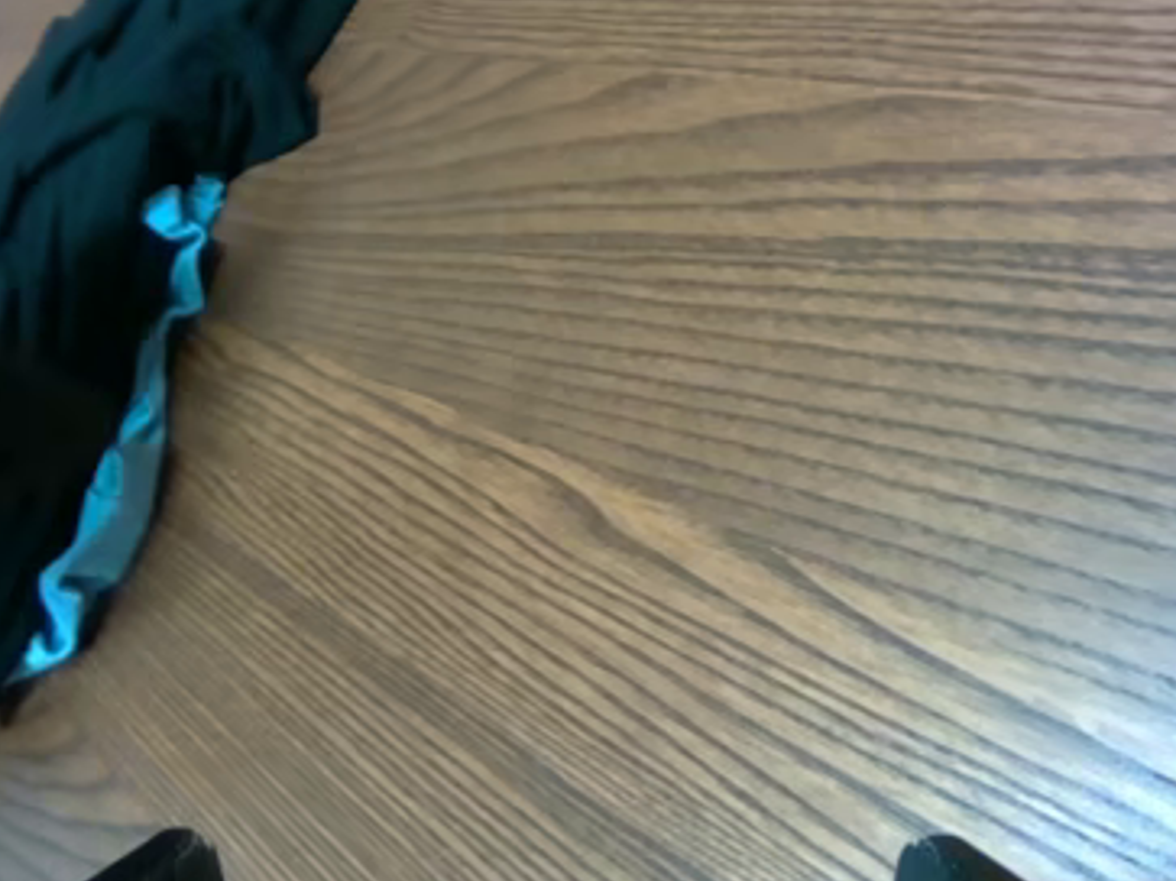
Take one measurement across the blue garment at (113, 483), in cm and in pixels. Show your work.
Real span ≈ 20.2 cm
Edges: (62, 661), (201, 179)
Span in the image = √((201 − 62)² + (661 − 179)²) = 502 px
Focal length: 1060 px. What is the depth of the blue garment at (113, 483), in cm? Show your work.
Distance = focal length × real span ÷ span in the image = 1060 × 20.2 ÷ 502 = 42.7 cm
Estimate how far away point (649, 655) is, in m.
0.259
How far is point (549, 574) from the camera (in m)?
0.285
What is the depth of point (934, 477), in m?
0.232
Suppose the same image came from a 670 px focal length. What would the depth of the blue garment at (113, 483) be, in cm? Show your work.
Distance = focal length × real span ÷ span in the image = 670 × 20.2 ÷ 502 = 27.0 cm
